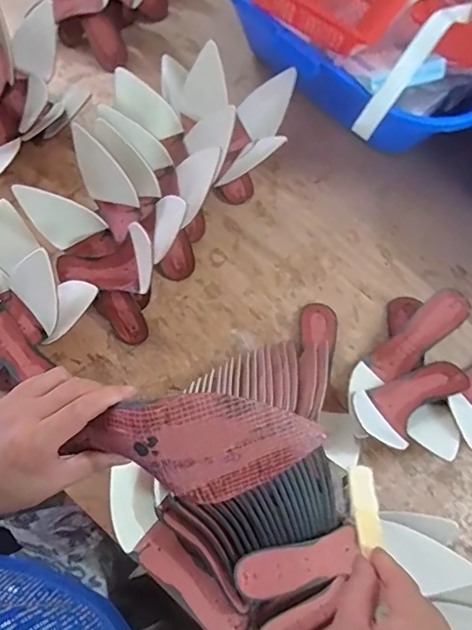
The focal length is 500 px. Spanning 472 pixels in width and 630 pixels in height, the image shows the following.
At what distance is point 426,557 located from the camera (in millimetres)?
589

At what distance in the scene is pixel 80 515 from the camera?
826 mm

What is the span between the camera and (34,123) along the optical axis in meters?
0.79

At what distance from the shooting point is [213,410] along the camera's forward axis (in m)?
0.34

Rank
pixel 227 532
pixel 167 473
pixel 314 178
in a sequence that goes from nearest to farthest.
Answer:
1. pixel 167 473
2. pixel 227 532
3. pixel 314 178

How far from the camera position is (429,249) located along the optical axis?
2.775 feet

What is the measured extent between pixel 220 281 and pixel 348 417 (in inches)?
10.80

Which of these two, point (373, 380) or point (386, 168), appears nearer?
point (373, 380)

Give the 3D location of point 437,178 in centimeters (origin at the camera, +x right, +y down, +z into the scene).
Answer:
(33.8, -23.0, 89.8)

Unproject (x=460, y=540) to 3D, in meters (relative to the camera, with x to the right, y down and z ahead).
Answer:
(0.293, 0.298, 0.679)

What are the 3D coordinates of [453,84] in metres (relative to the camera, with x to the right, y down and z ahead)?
(0.321, -0.341, 0.794)

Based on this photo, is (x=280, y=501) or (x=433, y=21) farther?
(x=433, y=21)

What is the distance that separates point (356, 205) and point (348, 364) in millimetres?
279

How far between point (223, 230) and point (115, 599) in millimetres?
869

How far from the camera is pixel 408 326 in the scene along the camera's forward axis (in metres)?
0.74

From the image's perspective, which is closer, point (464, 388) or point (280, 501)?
point (280, 501)

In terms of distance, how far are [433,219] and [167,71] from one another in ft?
1.63

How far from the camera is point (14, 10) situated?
0.88 m

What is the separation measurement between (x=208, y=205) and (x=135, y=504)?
474mm

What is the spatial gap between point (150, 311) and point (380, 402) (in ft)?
1.14

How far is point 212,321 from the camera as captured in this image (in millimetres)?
750

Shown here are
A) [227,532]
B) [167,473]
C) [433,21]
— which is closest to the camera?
[167,473]

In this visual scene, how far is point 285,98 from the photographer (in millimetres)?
820
